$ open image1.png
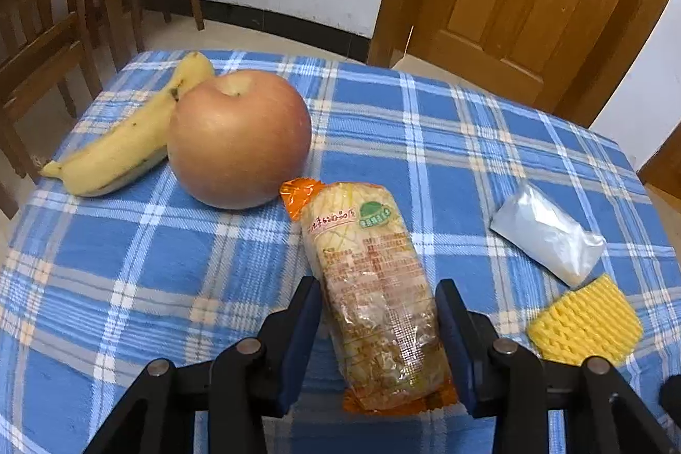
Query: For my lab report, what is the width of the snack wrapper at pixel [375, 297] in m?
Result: 0.038 m
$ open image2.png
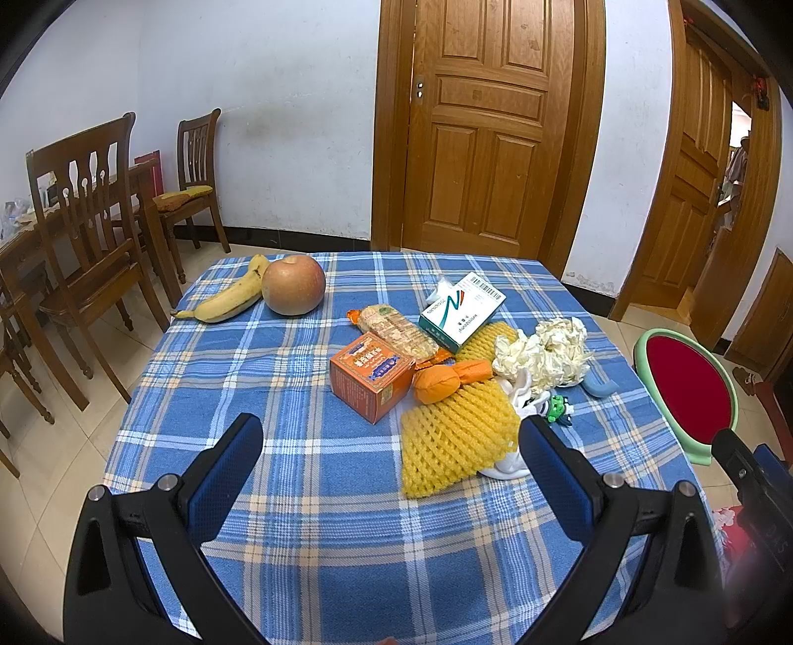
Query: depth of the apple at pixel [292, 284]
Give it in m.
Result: 0.295 m
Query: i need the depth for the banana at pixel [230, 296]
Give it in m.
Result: 0.306 m
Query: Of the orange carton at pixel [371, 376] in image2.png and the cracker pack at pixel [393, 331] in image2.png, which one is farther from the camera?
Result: The cracker pack
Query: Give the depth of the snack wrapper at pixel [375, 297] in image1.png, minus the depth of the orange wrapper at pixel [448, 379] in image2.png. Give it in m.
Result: -0.106 m
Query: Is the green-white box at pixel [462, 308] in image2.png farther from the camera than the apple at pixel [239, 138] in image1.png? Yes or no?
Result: Yes
